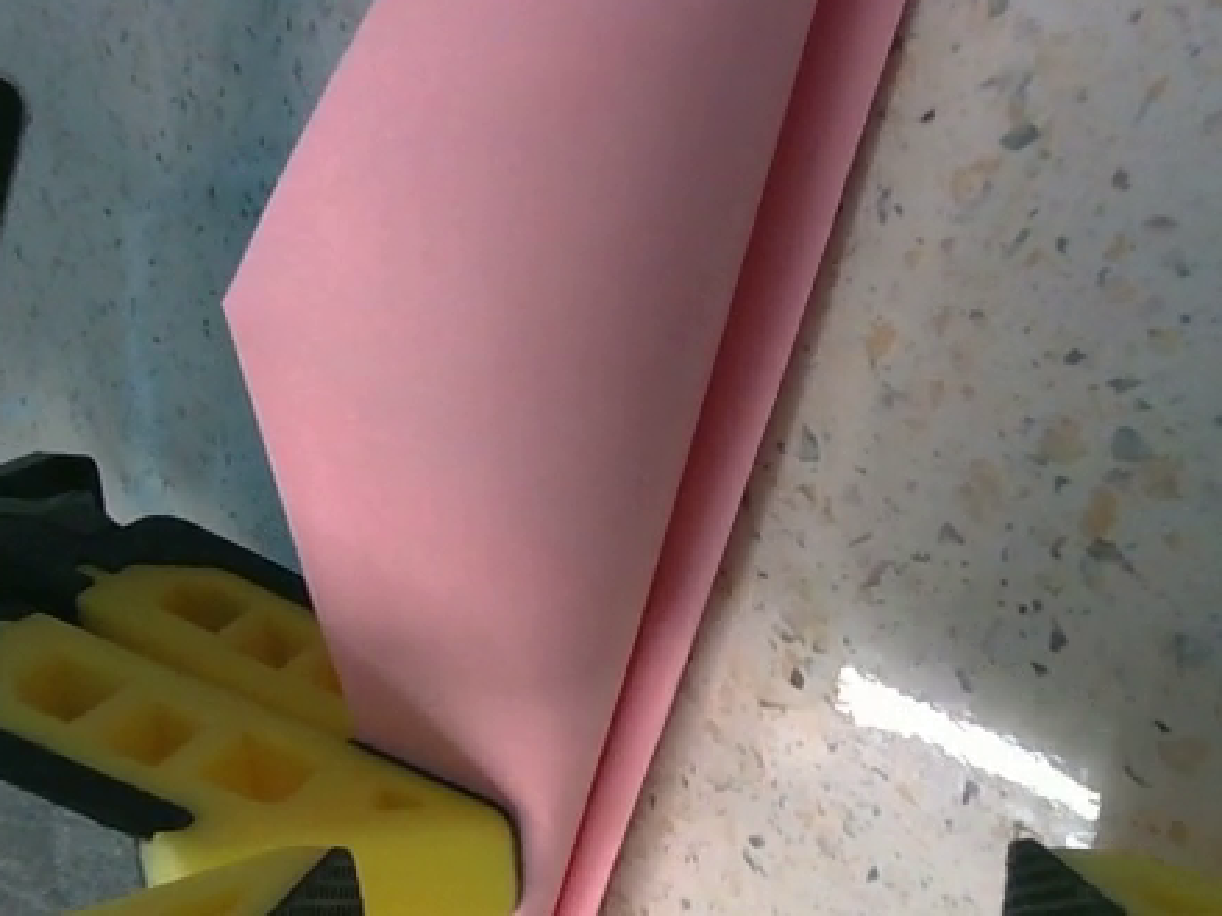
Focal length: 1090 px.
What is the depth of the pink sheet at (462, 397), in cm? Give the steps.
Real span ≈ 5.5 cm
Edges: (229, 319), (741, 492)
Apparent span = √((741 − 229)² + (492 − 319)²) = 540 px
Distance = focal length × real span ÷ apparent span = 1090 × 5.5 ÷ 540 = 11.1 cm
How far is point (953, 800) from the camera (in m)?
0.107
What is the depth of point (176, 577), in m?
0.142
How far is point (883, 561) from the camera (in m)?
0.109
